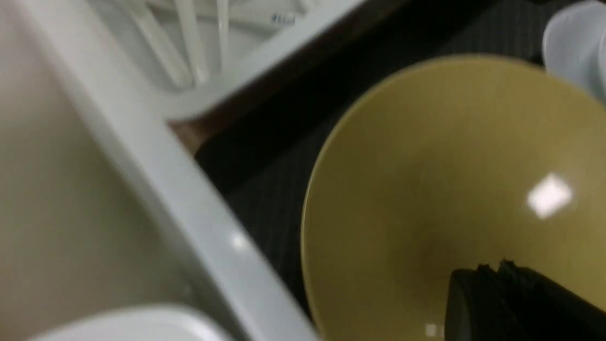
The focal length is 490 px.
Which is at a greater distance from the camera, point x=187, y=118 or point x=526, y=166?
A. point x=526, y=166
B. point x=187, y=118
A.
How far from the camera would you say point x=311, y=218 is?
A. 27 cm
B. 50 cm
A.
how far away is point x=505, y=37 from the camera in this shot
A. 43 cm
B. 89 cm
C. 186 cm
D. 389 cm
A.
